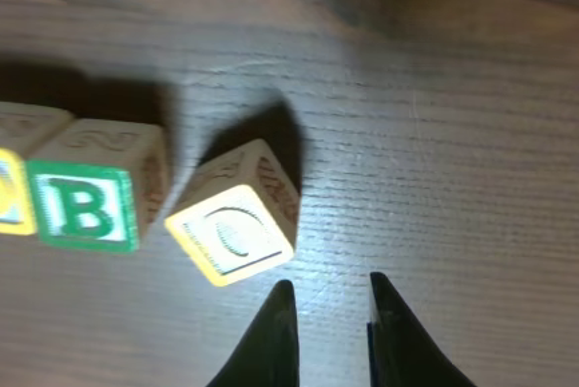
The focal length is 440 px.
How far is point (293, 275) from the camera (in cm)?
17.4
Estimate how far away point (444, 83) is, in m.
0.14
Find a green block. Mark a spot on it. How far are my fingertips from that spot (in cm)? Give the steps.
Where the fingertips would meet: at (318, 313), depth ≈ 9.5 cm
Green block: at (80, 190), depth ≈ 12.3 cm
Forward = object depth - fingertip depth = 12.3 - 9.5 = 2.8 cm
Right of the fingertips ≈ -6.8 cm
Down from the fingertips ≈ -2.4 cm
Straight-line distance = √(forward² + right² + down²) = √(2.8² + (-6.8)² + (-2.4)²) = 7.7 cm
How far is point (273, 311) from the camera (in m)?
0.08
